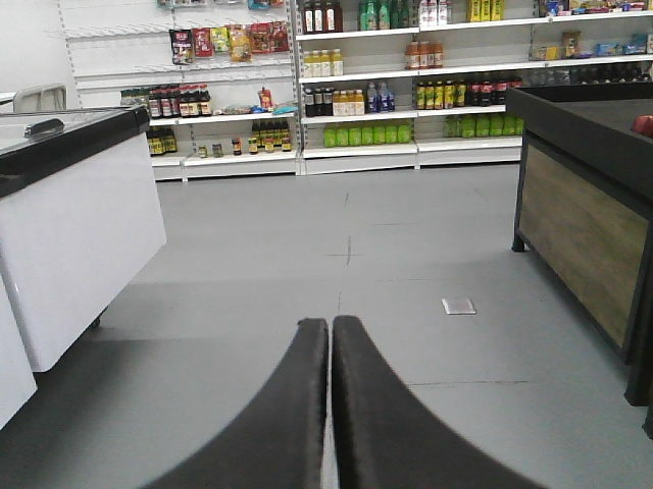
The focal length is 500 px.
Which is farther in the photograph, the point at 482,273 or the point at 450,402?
the point at 482,273

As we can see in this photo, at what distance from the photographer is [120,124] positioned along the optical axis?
1.59 m

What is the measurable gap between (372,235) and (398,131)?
155.9 centimetres

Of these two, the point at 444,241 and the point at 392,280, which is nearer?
the point at 392,280

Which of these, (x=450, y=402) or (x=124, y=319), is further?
(x=124, y=319)

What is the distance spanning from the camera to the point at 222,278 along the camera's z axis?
7.687 ft

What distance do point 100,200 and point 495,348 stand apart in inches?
52.65

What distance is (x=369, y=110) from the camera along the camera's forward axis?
3.92 metres

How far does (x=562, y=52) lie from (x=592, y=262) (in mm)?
2734

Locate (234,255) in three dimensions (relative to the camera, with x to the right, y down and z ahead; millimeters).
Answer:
(-468, 143, 2599)

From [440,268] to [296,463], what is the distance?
2296 millimetres

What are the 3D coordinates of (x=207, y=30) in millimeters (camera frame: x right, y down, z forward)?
(-918, -1552, 3970)

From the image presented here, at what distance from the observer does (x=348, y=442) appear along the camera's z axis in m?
0.08

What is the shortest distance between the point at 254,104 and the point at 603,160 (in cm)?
324.8

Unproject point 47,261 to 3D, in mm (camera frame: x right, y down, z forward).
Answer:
(-663, 81, 1215)

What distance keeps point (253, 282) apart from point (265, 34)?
8.029 ft

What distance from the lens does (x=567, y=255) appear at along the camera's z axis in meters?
1.79

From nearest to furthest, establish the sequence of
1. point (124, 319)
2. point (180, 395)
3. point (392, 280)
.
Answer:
point (180, 395)
point (124, 319)
point (392, 280)

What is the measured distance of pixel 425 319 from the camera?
1.90 metres

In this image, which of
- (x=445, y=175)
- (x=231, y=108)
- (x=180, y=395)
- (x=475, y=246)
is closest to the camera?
(x=180, y=395)

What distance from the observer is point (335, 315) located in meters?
1.97

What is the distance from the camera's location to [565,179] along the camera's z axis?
5.846 ft

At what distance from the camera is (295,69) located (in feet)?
13.33
